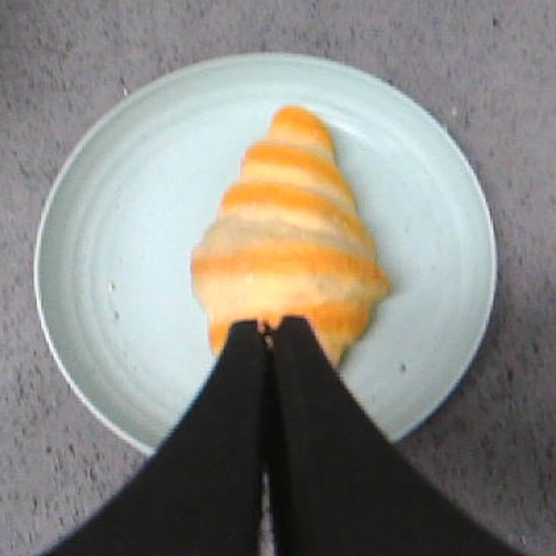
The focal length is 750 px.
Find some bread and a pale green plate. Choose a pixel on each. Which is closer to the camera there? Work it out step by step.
Bread: pixel (285, 250), depth ≈ 30.0 cm
Pale green plate: pixel (132, 202), depth ≈ 36.4 cm
Compare the depths: 30.0 < 36.4
Closer: bread
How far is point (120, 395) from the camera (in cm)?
31.4
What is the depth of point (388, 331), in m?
0.333
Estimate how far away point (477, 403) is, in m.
0.320
